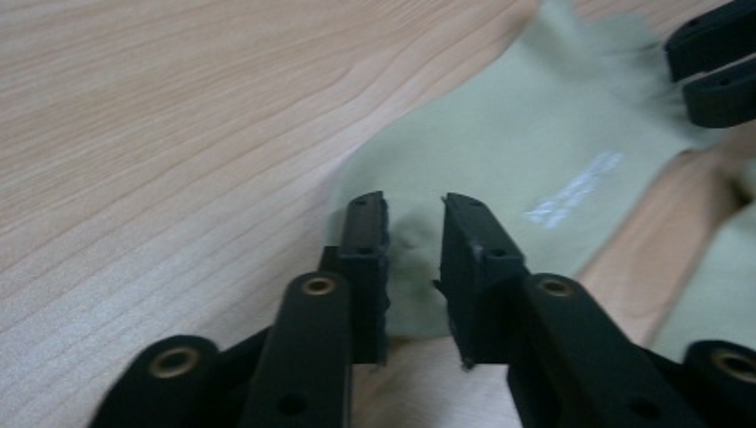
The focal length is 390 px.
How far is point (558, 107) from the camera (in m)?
0.15
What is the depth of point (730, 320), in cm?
11.4
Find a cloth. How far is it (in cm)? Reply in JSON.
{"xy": [550, 138], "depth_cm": 13.9}
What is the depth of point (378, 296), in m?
0.08
